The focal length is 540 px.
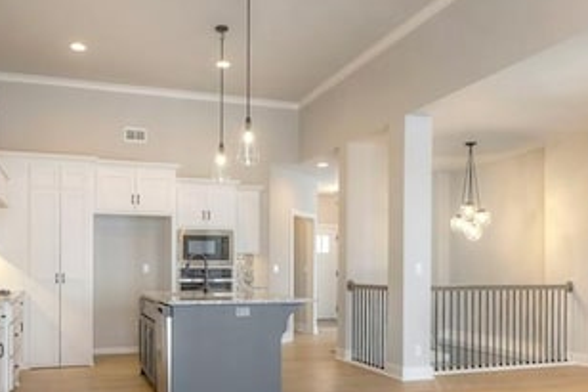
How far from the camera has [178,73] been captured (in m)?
7.27

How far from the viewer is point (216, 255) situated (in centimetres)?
738

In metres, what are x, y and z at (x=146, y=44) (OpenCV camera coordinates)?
(-1.71, -1.68, 6.36)

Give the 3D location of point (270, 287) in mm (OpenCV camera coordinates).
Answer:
(-392, 1443, 8231)

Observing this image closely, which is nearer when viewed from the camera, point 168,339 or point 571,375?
point 168,339

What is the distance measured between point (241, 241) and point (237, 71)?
8.00ft

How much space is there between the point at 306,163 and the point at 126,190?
9.75 ft

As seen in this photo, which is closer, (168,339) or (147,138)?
(168,339)

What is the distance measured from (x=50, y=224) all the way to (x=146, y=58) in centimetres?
233

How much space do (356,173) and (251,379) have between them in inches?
157

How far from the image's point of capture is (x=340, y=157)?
304 inches

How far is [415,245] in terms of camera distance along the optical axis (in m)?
5.98

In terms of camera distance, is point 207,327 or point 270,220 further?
point 270,220

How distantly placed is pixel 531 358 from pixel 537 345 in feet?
1.19

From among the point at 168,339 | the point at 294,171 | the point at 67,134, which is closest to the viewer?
the point at 168,339

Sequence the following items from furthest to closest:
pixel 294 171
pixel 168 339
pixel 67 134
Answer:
pixel 294 171, pixel 67 134, pixel 168 339

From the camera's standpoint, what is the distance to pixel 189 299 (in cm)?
450

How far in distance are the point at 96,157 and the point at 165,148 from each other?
3.69 feet

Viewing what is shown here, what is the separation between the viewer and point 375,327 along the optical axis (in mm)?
6797

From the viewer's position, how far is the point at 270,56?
6.82 meters

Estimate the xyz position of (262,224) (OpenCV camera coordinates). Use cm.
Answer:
(-52, 48, 839)

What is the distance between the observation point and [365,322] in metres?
6.94

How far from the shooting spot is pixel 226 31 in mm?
6088
